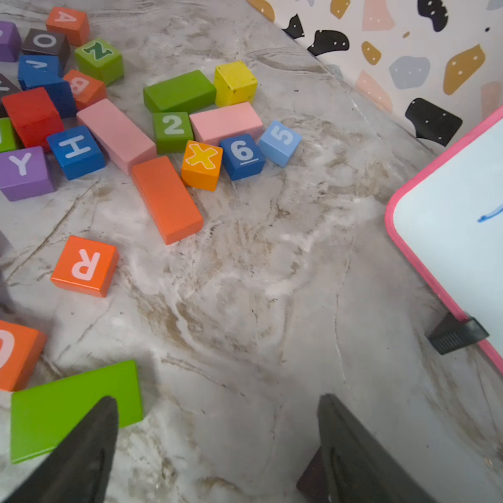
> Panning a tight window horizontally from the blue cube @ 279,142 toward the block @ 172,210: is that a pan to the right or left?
Left
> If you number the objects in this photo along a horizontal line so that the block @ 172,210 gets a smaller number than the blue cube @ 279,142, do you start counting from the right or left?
Left
